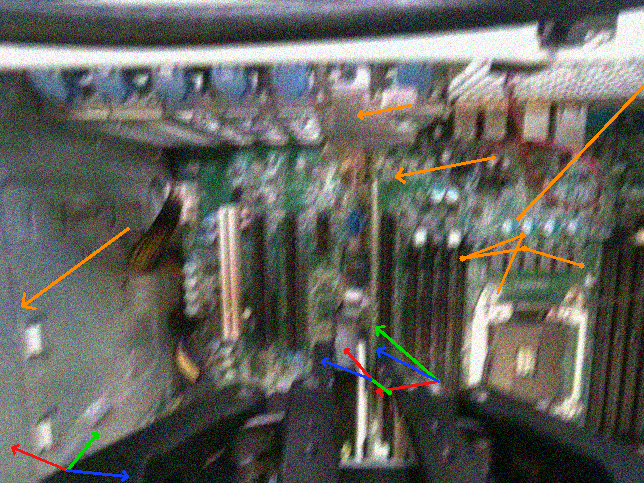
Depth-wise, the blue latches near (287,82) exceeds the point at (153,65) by 2.8 centimetres.
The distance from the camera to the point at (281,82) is 13.0 centimetres.
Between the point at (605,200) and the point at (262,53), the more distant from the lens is the point at (605,200).
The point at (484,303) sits 25.9 centimetres from the camera.
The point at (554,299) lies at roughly 25.8 centimetres from the camera.
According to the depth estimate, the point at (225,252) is 25.0 centimetres from the camera.
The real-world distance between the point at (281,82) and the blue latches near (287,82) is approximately 0.2 centimetres.
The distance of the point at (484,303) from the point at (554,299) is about 4.7 centimetres.
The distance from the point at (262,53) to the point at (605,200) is 24.8 centimetres.
